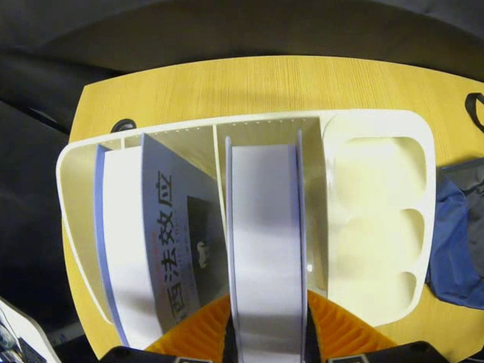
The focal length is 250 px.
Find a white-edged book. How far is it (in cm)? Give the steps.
Pixel: (266, 233)
Opposite edges: (230, 272), (306, 269)
Size in pixels = √((306 - 230)² + (272 - 269)²) = 76 px
True size ≈ 3.7 cm
Distance = focal length · true size / size in pixels = 250 · 3.7 / 76 = 12.2 cm
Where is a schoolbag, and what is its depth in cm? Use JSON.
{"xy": [461, 250], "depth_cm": 31.2}
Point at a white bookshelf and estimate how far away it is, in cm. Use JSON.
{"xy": [384, 127], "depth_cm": 17.1}
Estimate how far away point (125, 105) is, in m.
0.373
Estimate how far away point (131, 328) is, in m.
0.102
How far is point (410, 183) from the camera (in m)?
0.178
